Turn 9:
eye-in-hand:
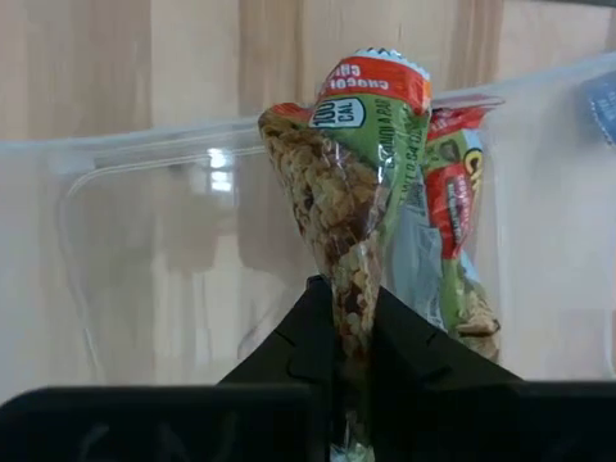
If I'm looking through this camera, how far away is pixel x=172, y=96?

15.5 centimeters.

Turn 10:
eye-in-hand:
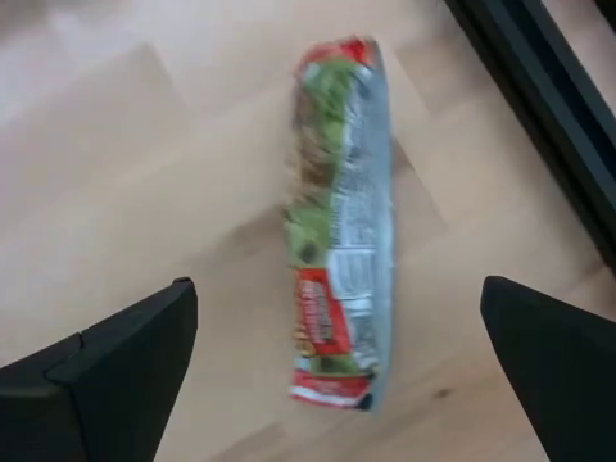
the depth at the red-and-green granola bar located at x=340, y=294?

14.9 centimeters.

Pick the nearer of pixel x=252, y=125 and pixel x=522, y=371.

Pixel x=522, y=371.

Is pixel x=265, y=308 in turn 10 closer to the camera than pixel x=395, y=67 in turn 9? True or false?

False.

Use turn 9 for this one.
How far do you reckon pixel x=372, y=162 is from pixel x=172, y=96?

9.9 centimeters.

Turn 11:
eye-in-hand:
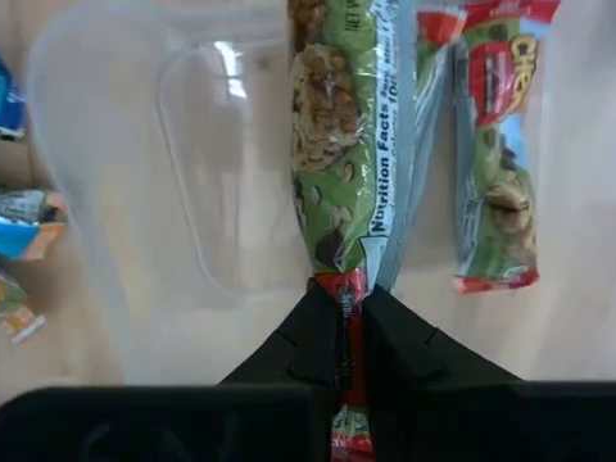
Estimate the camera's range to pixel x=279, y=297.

21.9 centimeters.

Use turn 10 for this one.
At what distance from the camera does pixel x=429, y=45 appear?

16.9 centimeters.

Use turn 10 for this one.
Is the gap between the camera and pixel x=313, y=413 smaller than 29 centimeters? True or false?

True.

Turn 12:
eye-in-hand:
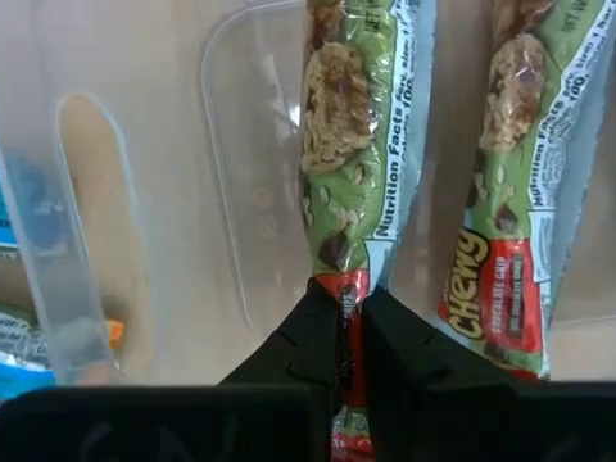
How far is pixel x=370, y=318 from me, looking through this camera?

8.4 centimeters.

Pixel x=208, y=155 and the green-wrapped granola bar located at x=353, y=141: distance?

6.5 centimeters.

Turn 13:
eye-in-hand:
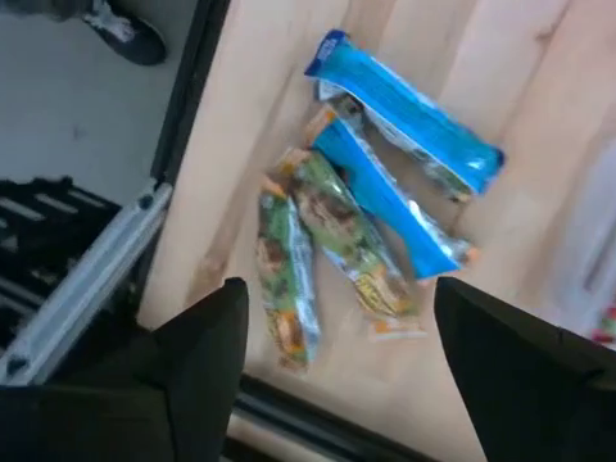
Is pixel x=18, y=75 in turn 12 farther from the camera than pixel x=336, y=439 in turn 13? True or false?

False.

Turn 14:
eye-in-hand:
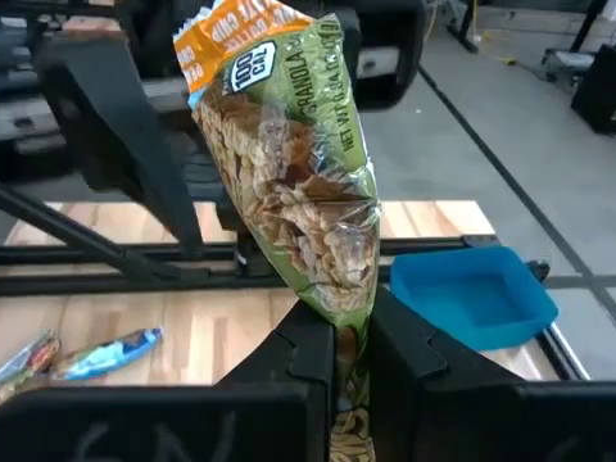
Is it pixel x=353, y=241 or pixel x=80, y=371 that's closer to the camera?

Pixel x=353, y=241.

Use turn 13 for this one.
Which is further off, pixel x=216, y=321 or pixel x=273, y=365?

Pixel x=273, y=365.

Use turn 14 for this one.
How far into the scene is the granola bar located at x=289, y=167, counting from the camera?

8.1 centimeters.

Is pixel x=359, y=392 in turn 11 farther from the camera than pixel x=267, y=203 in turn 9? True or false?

False.

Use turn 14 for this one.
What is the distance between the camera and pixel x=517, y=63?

388.8 centimeters.

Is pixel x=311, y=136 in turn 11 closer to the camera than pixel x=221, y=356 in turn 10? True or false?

True.

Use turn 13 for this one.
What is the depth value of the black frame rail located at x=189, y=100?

27.4 centimeters.

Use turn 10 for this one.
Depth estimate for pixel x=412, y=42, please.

16.9 centimeters.

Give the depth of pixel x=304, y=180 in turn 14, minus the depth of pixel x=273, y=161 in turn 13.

-18.9 centimeters.

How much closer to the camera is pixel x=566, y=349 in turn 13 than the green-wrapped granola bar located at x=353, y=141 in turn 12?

2.5 centimeters.

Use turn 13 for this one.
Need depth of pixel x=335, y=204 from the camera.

24.4 centimeters.

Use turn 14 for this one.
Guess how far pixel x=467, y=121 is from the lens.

290.5 centimeters.

